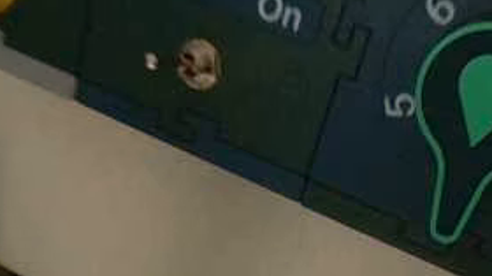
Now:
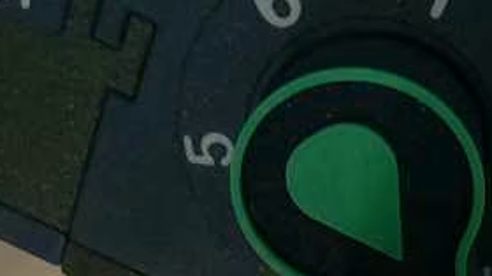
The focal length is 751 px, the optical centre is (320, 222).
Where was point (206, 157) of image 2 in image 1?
[398, 111]
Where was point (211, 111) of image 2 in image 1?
[401, 80]
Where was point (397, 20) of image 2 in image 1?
out of view
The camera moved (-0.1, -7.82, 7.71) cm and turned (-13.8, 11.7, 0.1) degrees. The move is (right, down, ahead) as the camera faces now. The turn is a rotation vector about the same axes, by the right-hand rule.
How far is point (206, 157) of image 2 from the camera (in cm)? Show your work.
In image 1: (398, 111)
Lens distortion: small
With the camera's turn undone = (398, 111) rotated by (13.8, -11.7, -0.1) degrees = (243, -85)
Disparity in y = -85 - 157 = -242 px
Pixels from centre = -85 - 222 = -307 px
Depth = (focal length * move down - pixels from centre * move ahead) / disparity = (751 * (-7.82) - (-307) * 7.71) / (-242) = (-5872.82 - (-2366.97)) / (-242) = -3505.85 / (-242) = 14.5 cm
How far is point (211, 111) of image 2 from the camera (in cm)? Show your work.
In image 1: (401, 80)
Lens distortion: small
With the camera's turn undone = (401, 80) rotated by (13.8, -11.7, -0.1) degrees = (246, -121)
Disparity in y = -121 - 111 = -232 px
Pixels from centre = -121 - 222 = -343 px
Depth = (focal length * move down - pixels from centre * move ahead) / disparity = (751 * (-7.82) - (-343) * 7.71) / (-232) = (-5872.82 - (-2644.53)) / (-232) = -3228.29 / (-232) = 13.9 cm
